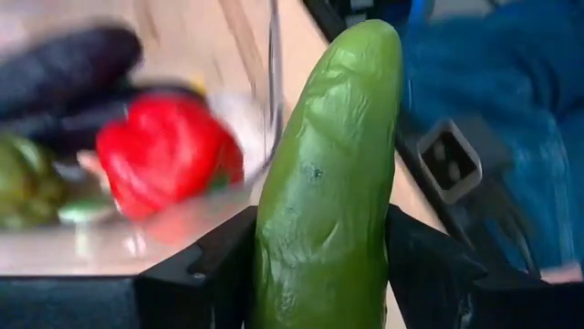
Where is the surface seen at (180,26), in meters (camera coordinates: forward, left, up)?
(0.323, 0.126, 0.155)

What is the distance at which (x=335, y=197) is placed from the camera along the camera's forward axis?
0.266 ft

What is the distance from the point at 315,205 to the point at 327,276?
19 mm

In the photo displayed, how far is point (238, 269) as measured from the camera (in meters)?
0.075

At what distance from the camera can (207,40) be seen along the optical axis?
0.311 m

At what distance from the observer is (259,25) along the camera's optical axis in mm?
328

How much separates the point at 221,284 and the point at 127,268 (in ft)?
0.533

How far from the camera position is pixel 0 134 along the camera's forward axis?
0.591 ft

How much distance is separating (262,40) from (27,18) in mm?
258

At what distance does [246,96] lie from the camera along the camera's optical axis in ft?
0.892

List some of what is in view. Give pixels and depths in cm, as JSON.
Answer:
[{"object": "green cucumber", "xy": [330, 174], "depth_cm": 8.2}]

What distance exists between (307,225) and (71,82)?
0.628ft

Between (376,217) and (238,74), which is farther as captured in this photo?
(238,74)

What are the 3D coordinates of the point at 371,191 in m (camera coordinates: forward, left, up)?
(0.084, -0.022, -0.007)

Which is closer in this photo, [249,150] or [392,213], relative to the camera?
[392,213]

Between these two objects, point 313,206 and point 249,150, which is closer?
point 313,206

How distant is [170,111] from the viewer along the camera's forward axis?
0.547 feet

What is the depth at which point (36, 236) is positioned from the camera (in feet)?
0.652
